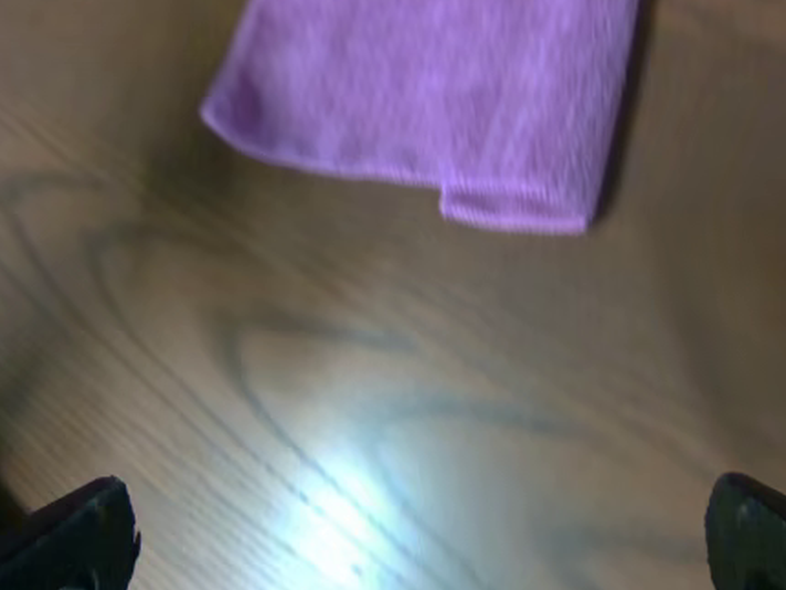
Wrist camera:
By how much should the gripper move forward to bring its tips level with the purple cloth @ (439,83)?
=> 24.0cm.
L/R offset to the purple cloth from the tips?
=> 1.2cm right.
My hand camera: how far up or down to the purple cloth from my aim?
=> 5.0cm up.
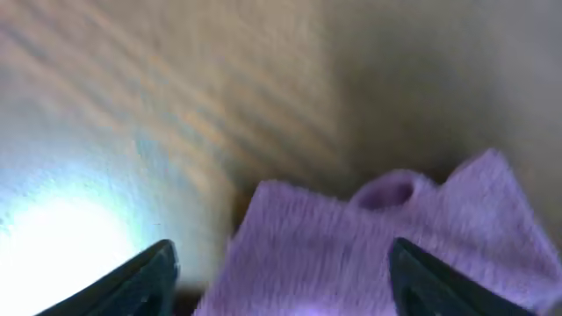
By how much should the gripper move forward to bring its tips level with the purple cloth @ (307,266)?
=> 1.8cm.
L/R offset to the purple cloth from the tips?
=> 1.2cm right.
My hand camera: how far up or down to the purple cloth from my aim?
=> 2.1cm down.
